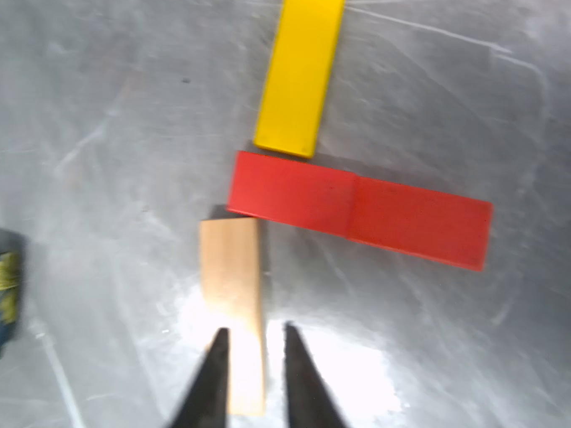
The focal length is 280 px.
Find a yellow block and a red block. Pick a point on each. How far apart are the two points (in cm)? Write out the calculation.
Yellow block: at (307, 34), depth ~ 14.2 cm
Red block: at (291, 192), depth ~ 13.9 cm
Gap across the image ~ 7.5 cm
Depth gap = 14.2 - 13.9 = 0.3 cm
Distance = sqrt(gap across the image**2 + depth gap**2) = sqrt(7.5**2 + 0.3**2) = 7.5 cm
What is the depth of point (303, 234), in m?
0.151
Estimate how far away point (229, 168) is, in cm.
16.0
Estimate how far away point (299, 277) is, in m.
0.150
